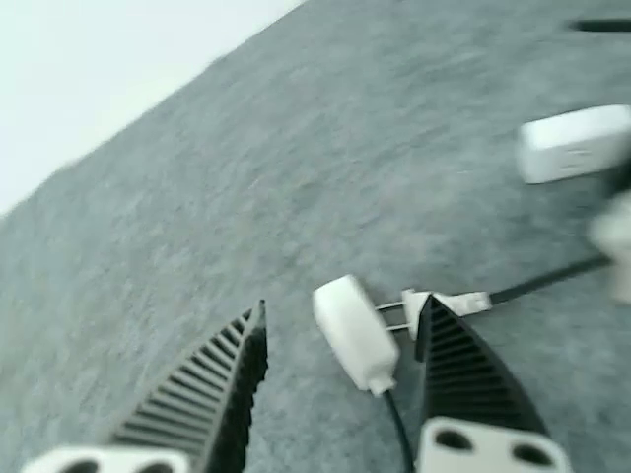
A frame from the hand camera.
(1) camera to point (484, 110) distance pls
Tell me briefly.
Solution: Point (484, 110) has a depth from the camera of 11.2 in.
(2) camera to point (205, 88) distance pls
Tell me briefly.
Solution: Point (205, 88) has a depth from the camera of 16.8 in.
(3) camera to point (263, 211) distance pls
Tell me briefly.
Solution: Point (263, 211) has a depth from the camera of 12.1 in.
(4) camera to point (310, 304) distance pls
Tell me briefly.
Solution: Point (310, 304) has a depth from the camera of 10.0 in.
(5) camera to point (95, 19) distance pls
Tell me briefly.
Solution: Point (95, 19) has a depth from the camera of 14.9 in.
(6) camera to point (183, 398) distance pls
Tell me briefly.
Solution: Point (183, 398) has a depth from the camera of 3.5 in.
